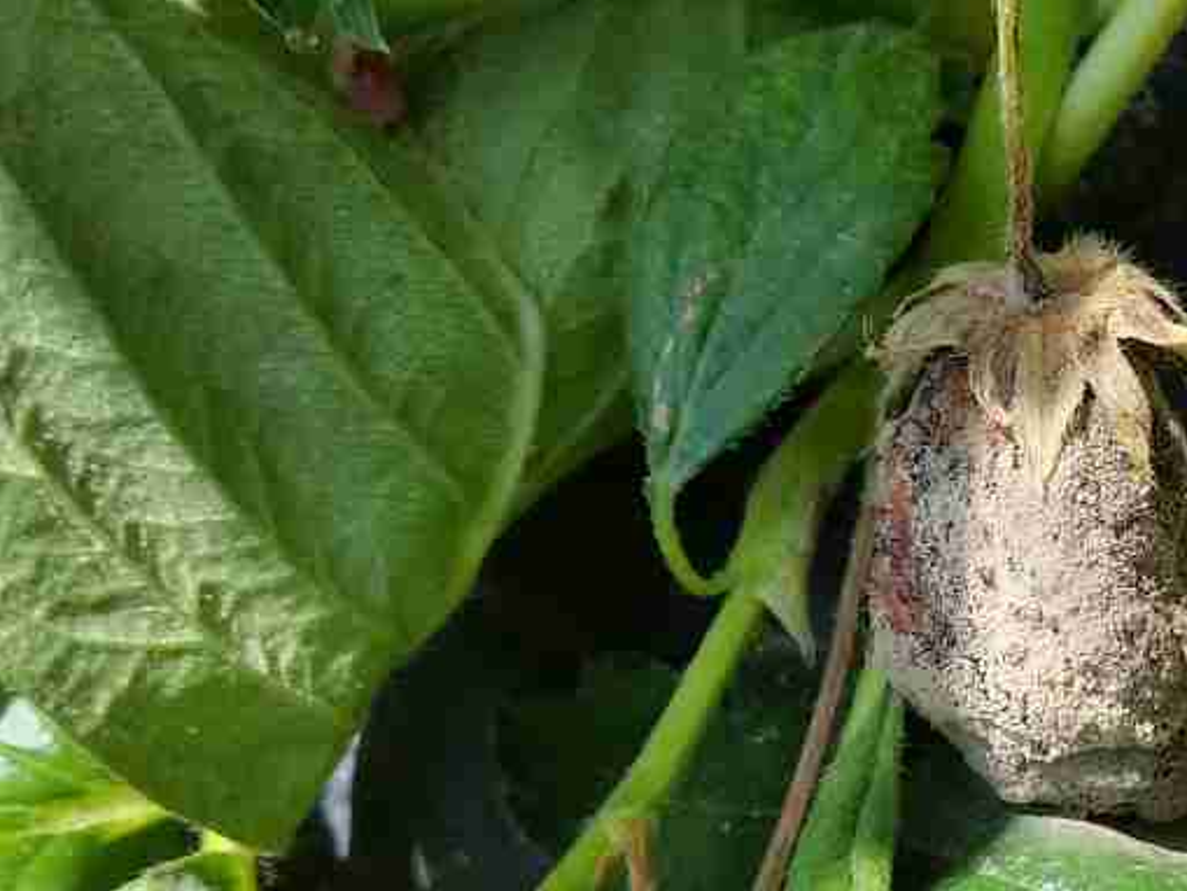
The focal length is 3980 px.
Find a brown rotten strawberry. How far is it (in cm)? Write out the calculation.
Location: (1048, 537)
Edge pixels: (1006, 267), (1085, 808)
Apparent span = sqrt((1085 - 1006)^2 + (808 - 267)^2) = 547 px
Actual span: about 3.6 cm
Depth = focal length * actual span / apparent span = 3980 * 3.6 / 547 = 26.2 cm
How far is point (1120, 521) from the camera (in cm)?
25.9
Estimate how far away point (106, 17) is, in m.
0.260
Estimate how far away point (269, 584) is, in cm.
26.6
